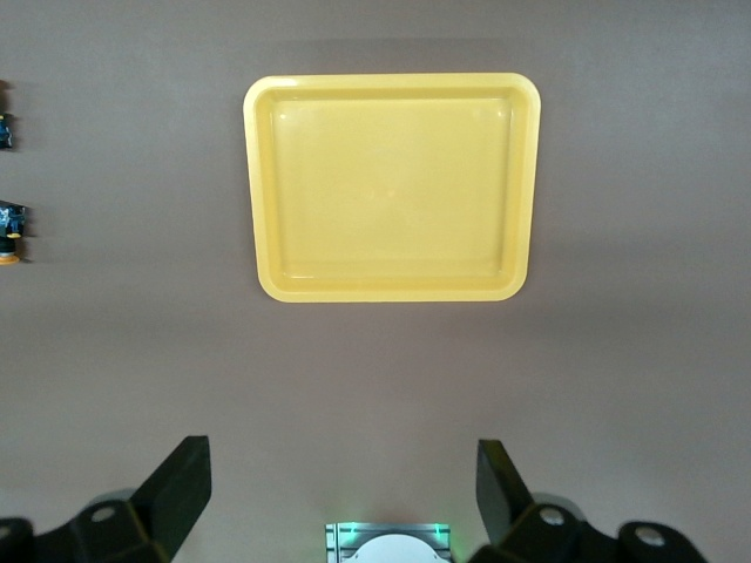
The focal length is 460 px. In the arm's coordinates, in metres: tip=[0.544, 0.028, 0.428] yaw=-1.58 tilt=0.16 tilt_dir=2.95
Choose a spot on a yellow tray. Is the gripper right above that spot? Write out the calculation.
Yellow tray: pixel (392, 181)
Going straight down, the gripper lands at: (375, 240)
Gap right in the picture ≈ 0.021 m
Gap up in the picture ≈ 0.074 m
Picture right, in the arm's axes = (cos(yaw), sin(yaw)) = (cos(-1.58), sin(-1.58)) = (-0.009, -1.000)
Picture up, in the arm's axes = (-sin(yaw), cos(yaw)) = (1.000, -0.009)
Move = gap right × picture right + gap up × picture up = 0.021 × (-0.009, -1.000) + 0.074 × (1.000, -0.009) = (0.074, -0.022) m
Goal = tip + move = (0.544, 0.028) + (0.074, -0.022) = (0.618, 0.006) m
Length of the move = √(0.074² + (-0.022)²) = 0.077 m
Lined up (within 0.02 m)? 0.077 ≥ 0.02, so no
